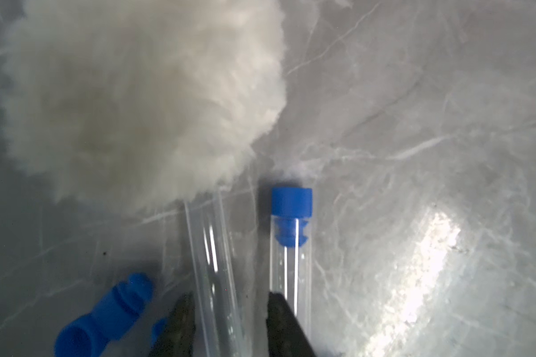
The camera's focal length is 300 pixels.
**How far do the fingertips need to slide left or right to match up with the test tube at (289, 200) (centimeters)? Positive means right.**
+2.0

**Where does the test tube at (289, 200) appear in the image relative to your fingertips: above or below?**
Above.

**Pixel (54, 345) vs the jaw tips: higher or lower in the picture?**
Lower.

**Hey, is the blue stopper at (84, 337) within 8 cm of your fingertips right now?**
Yes.

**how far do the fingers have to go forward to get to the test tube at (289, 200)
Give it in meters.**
0.028

